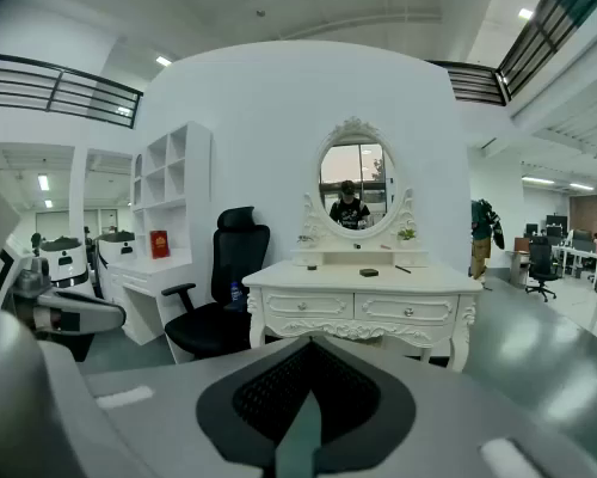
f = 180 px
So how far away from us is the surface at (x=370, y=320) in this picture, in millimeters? About 621 millimeters
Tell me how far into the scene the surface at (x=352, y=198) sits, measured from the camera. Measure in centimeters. About 104.2 centimeters
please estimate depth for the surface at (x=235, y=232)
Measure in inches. About 51.1 inches
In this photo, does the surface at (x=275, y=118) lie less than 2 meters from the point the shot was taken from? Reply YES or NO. YES
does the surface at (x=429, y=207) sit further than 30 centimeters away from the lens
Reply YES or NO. YES
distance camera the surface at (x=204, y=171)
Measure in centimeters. About 144.1 centimeters
